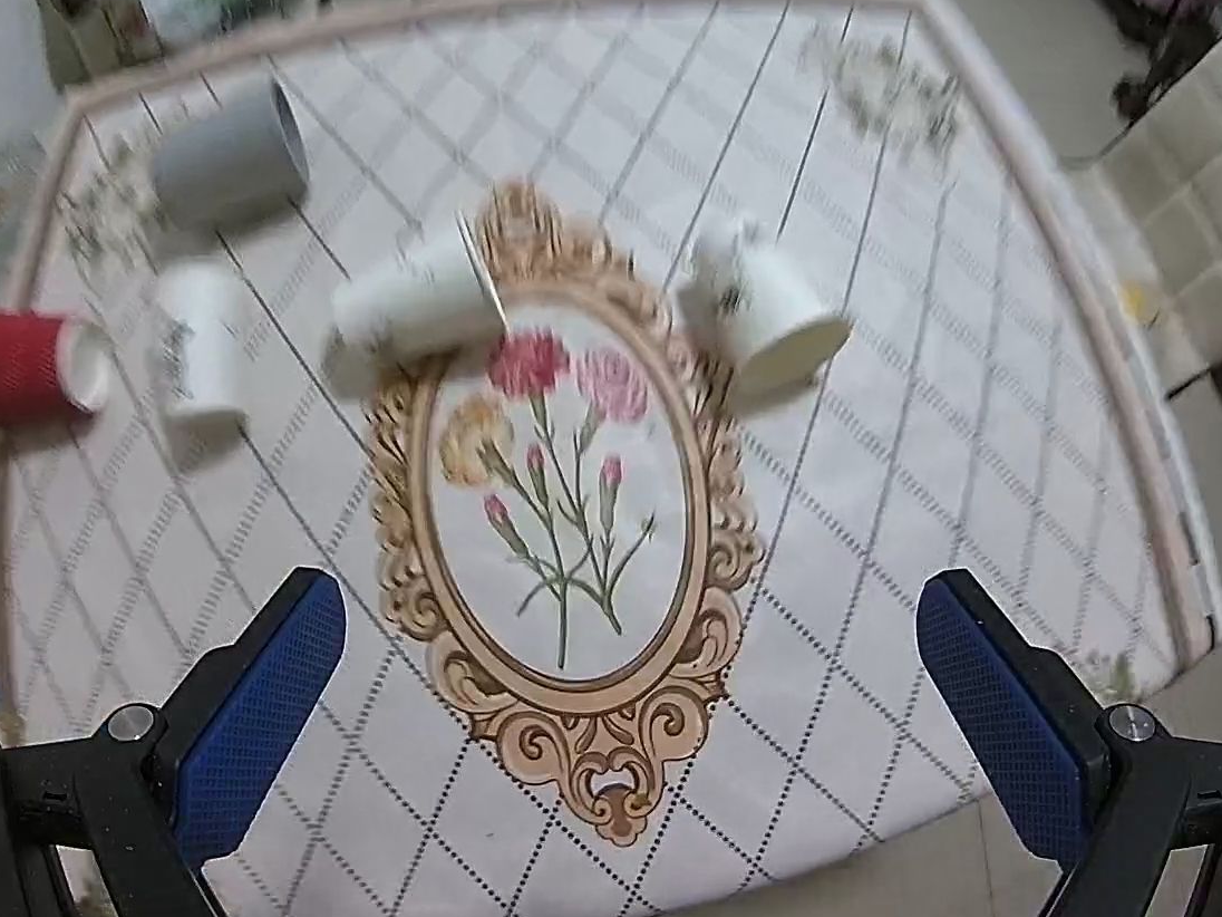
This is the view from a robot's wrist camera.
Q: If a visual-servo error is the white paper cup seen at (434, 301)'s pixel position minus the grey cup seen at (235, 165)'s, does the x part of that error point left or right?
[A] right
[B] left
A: [A] right
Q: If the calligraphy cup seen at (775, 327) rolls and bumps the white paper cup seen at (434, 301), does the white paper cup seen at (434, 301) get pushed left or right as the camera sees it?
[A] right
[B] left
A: [B] left
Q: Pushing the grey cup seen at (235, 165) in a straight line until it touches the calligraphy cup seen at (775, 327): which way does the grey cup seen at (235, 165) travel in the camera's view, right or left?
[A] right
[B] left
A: [A] right
